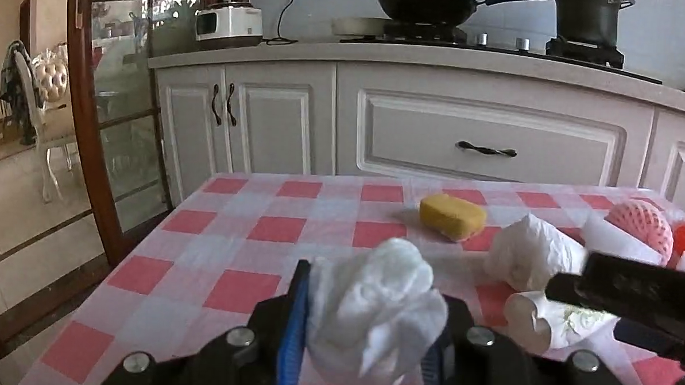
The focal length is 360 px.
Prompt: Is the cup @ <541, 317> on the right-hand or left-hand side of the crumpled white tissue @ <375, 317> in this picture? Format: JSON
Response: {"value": "right"}

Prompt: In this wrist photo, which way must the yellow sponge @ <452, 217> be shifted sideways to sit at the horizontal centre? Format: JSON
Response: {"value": "left"}

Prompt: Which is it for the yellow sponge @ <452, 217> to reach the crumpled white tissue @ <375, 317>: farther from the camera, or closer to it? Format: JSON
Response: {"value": "closer"}

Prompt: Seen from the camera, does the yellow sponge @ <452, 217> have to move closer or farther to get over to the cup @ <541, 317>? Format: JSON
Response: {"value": "closer"}

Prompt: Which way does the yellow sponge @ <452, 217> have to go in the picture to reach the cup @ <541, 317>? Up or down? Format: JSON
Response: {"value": "down"}

